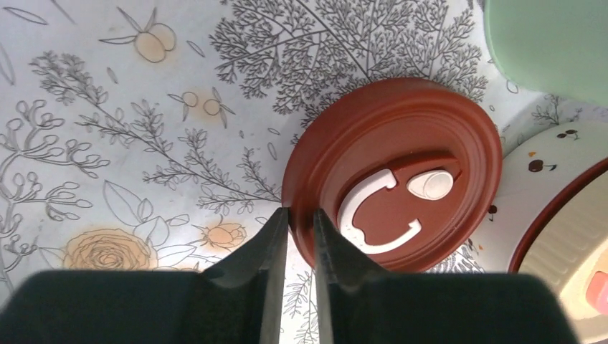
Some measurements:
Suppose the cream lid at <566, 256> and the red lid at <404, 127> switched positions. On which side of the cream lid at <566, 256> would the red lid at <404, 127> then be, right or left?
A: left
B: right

B

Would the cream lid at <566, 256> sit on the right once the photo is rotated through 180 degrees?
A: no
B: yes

A

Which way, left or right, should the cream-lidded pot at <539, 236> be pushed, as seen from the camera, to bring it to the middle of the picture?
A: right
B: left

B

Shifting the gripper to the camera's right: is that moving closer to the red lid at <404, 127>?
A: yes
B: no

A

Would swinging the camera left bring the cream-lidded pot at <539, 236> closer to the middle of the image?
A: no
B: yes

A

